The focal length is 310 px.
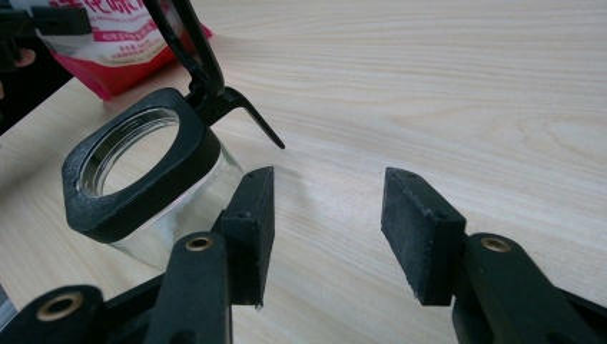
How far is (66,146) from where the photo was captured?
34.8 cm

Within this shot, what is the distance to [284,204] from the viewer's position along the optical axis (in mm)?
205

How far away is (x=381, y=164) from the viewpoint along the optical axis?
0.200 metres

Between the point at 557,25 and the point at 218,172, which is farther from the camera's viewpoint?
the point at 557,25

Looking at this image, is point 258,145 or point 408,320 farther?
point 258,145

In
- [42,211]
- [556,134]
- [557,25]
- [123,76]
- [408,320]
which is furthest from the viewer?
[123,76]

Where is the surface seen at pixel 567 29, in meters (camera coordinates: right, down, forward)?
(0.187, -0.100, 0.218)

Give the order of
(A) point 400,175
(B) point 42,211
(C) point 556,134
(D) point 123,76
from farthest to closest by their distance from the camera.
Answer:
(D) point 123,76 > (B) point 42,211 > (C) point 556,134 > (A) point 400,175

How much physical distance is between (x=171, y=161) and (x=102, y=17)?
0.816 ft

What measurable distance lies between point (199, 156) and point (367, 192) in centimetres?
10.2

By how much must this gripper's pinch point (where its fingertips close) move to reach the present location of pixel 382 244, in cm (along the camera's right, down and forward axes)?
(3.5, 3.3, 5.6)

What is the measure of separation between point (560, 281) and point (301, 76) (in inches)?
9.11

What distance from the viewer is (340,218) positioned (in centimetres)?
18.6

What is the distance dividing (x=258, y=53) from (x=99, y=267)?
24.6 centimetres

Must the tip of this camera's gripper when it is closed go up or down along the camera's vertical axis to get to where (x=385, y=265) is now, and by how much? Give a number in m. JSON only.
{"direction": "down", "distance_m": 0.042}

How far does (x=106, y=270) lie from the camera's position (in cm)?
22.0

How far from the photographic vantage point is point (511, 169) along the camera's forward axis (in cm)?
17.0

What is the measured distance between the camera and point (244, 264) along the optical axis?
7.4 cm

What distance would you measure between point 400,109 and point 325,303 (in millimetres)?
141

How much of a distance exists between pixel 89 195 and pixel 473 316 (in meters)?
0.156

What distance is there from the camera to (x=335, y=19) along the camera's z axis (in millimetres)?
327

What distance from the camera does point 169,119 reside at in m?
0.172

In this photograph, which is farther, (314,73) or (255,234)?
(314,73)

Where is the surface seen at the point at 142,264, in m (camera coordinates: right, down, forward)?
(-0.110, 0.064, 0.213)

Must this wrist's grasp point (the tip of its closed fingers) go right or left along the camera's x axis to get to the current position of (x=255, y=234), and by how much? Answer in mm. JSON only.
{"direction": "left", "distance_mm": 20}

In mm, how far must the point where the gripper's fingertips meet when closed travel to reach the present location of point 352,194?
84

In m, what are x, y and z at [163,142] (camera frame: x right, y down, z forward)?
(-0.131, -0.027, 0.292)
